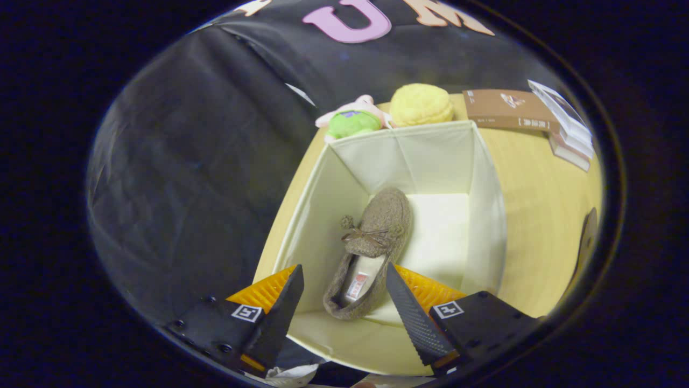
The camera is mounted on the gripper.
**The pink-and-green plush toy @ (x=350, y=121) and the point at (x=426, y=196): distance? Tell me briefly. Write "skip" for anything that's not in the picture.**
Just about 27.6cm.

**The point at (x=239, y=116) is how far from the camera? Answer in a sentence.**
The camera is 46.7cm from the point at (x=239, y=116).

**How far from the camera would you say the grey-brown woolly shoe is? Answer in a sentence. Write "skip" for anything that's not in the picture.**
Its depth is about 21.4cm.

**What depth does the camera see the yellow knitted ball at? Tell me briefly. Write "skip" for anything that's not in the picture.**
30.4cm or so.

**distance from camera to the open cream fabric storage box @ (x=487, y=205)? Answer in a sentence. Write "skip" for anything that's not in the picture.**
The camera is 12.3cm from the open cream fabric storage box @ (x=487, y=205).

